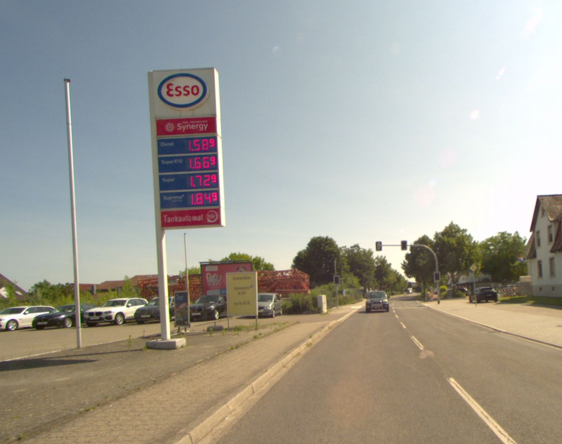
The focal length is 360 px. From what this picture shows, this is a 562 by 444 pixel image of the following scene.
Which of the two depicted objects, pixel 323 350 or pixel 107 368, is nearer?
pixel 107 368

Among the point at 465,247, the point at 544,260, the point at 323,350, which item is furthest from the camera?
the point at 465,247

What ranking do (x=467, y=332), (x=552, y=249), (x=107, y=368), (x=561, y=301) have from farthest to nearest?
1. (x=552, y=249)
2. (x=561, y=301)
3. (x=467, y=332)
4. (x=107, y=368)

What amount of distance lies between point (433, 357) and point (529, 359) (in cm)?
218

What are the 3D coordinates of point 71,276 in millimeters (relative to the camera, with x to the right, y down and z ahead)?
(-5121, 1505, 10545)

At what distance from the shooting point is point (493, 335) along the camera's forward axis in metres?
11.3

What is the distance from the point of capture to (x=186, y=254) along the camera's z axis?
28809 millimetres

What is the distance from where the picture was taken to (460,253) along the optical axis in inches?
2077

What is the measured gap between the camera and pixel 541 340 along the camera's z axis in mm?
9021

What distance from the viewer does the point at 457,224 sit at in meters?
56.7

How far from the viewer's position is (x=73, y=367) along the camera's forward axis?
8481 mm

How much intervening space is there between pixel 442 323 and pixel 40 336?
19.3 metres

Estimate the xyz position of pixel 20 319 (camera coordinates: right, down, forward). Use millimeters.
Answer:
(-15067, 6150, 25019)

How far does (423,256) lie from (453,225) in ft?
25.1

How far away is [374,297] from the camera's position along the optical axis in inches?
1135

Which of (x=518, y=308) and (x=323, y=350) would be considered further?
(x=518, y=308)

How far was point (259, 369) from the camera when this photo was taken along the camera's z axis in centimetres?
754

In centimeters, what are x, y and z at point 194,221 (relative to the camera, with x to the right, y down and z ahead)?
(-208, 9, 1027)

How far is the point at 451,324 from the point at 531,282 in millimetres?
27484

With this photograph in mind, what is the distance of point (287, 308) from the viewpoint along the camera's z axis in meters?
27.6

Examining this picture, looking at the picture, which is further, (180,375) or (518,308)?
(518,308)

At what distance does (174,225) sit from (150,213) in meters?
0.61

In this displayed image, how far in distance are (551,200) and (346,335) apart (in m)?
29.5
